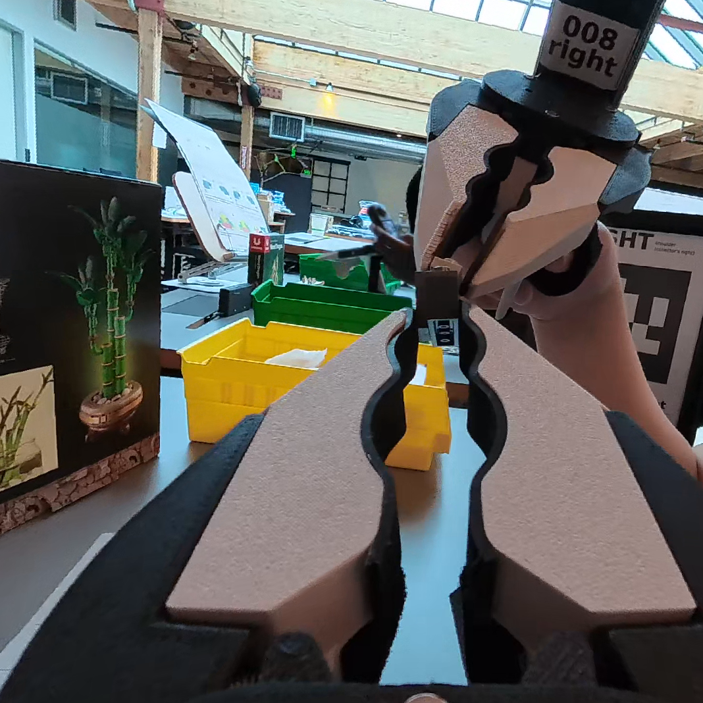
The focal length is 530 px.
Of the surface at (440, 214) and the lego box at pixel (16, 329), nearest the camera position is the surface at (440, 214).
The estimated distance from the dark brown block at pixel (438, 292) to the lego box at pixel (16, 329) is 14.8 inches.
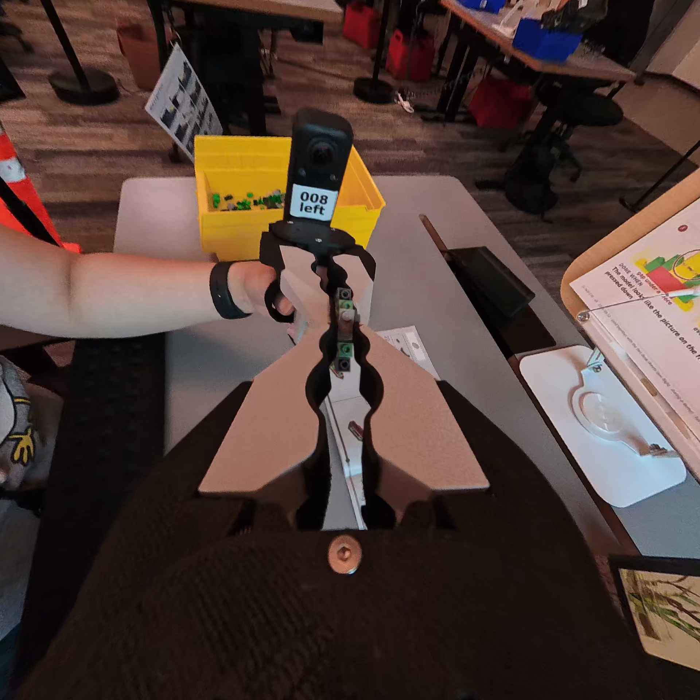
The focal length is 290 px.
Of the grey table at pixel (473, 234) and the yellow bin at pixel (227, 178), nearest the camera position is the yellow bin.
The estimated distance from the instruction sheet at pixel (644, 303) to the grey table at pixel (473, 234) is 15.4 inches.
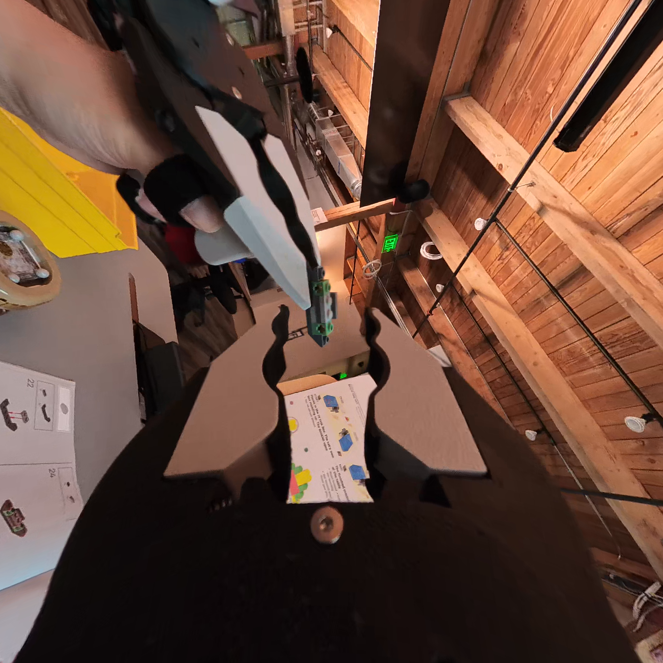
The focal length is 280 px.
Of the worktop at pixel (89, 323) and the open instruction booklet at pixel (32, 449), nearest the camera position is the open instruction booklet.
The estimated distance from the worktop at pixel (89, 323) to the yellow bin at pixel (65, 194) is 7.2 inches.
